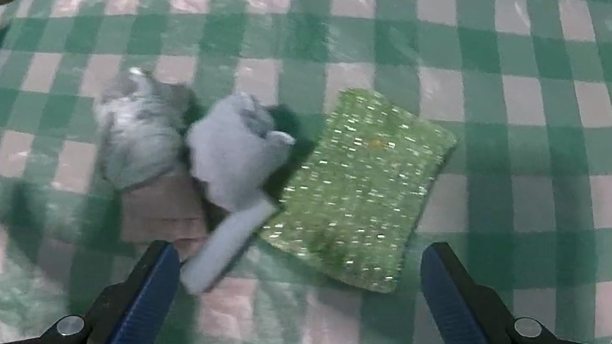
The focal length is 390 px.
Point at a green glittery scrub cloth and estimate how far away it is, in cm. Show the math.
Location: (353, 202)
Edges: (307, 159), (417, 219)
Size in pixels = √((417 - 307)² + (219 - 159)²) = 125 px
Real size ≈ 7.1 cm
Distance = focal length × real size / size in pixels = 390 × 7.1 / 125 = 22.2 cm
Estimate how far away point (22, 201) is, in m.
0.227
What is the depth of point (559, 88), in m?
0.230
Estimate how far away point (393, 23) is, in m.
0.253
